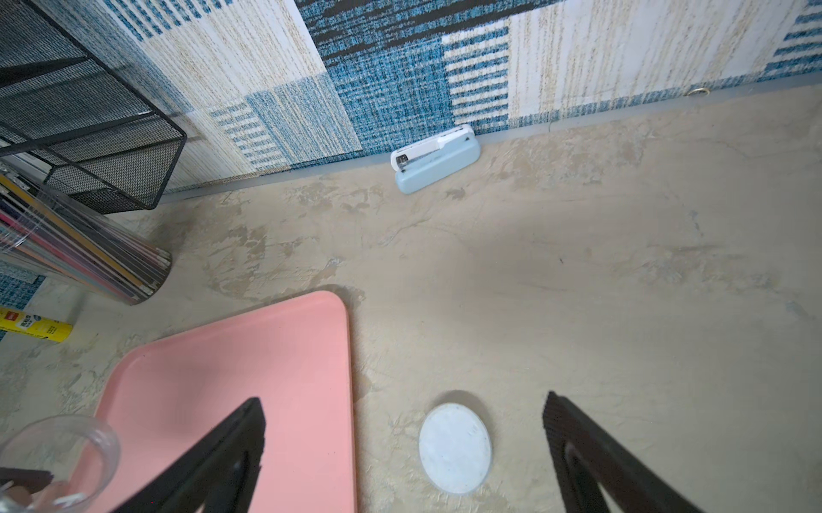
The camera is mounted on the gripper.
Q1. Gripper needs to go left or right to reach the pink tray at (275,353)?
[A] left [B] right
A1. [A] left

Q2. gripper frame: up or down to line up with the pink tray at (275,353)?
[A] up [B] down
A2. [B] down

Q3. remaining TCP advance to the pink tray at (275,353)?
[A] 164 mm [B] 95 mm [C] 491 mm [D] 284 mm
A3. [A] 164 mm

